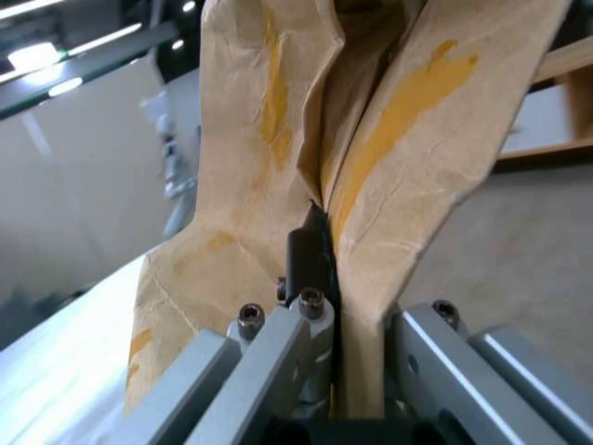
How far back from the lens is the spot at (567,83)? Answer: 1.15 m
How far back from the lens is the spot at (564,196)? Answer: 1.24 m
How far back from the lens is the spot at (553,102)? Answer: 1.20 m
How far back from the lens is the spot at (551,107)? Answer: 1.21 m
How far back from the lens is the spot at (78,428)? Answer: 0.43 m
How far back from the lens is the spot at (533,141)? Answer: 1.31 m
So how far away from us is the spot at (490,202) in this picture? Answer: 1.50 m
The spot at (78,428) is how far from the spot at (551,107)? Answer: 1.65 m
